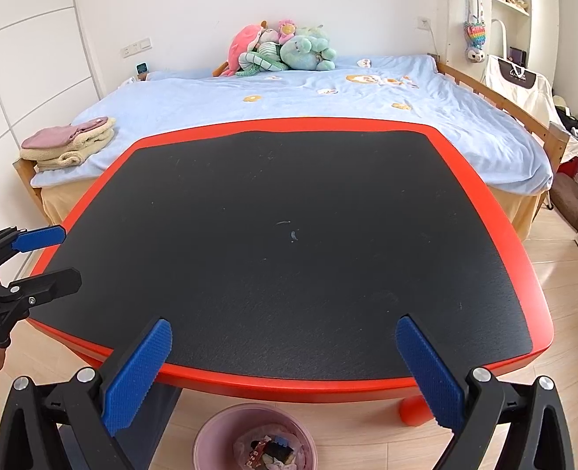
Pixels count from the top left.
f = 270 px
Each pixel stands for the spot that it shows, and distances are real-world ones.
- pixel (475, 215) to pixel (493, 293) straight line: 12.6 cm
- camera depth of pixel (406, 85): 98.9 cm
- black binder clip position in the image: not in view
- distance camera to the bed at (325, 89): 92.7 cm
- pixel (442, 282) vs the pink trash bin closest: pixel (442, 282)
